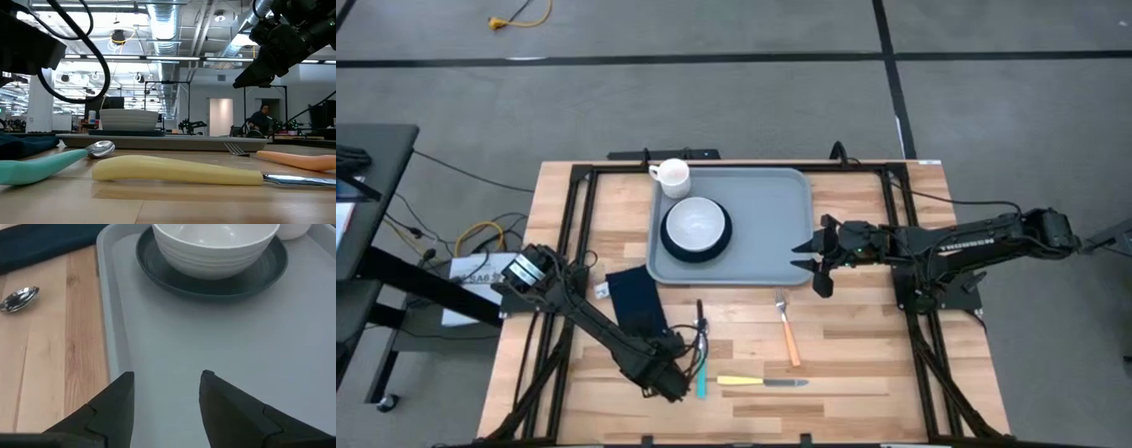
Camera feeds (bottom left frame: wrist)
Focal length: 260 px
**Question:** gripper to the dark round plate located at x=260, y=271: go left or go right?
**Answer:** right

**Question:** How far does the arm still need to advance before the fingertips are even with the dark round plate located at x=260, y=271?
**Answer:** roughly 25.3 cm

